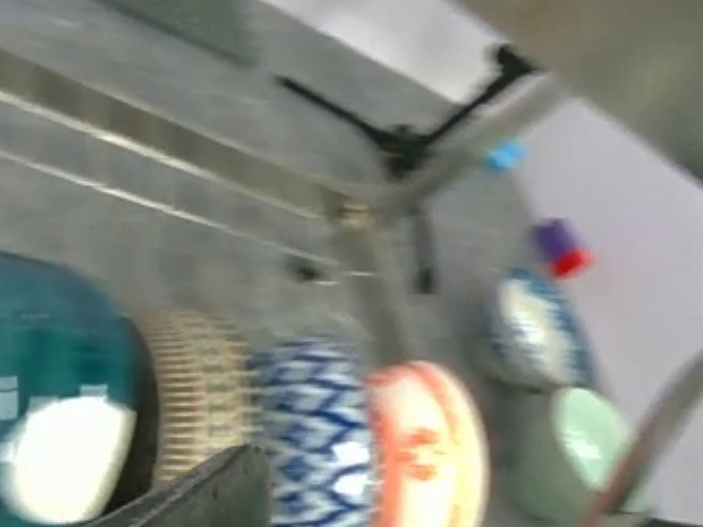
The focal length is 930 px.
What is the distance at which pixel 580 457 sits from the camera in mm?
659

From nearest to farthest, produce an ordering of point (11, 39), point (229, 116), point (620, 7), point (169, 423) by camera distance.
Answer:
point (620, 7) < point (169, 423) < point (11, 39) < point (229, 116)

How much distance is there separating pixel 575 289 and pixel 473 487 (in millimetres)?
585

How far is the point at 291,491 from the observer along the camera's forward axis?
0.382m

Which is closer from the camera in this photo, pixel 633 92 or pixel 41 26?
pixel 633 92

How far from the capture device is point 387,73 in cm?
93.1

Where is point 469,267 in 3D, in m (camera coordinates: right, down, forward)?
(0.109, 0.004, 0.840)

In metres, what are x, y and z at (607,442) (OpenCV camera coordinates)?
(0.202, 0.141, 0.700)

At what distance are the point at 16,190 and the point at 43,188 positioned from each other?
0.054 ft

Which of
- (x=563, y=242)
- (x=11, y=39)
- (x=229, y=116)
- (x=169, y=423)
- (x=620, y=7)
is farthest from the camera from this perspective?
(x=563, y=242)

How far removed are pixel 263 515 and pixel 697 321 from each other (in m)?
0.820

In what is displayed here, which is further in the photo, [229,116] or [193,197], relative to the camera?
[229,116]

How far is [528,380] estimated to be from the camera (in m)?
0.744

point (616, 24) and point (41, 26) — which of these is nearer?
point (616, 24)

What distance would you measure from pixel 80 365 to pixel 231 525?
0.621 feet

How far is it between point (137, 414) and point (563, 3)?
23.3 cm

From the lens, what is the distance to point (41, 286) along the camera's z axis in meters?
0.324

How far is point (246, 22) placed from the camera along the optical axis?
77.6cm

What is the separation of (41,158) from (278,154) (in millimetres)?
202

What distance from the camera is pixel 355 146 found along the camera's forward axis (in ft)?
2.663

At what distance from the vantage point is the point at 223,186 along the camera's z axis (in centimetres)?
65.5

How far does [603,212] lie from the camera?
98.7 cm

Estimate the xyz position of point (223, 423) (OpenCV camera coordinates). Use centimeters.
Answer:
(-4.5, 5.9, 34.7)
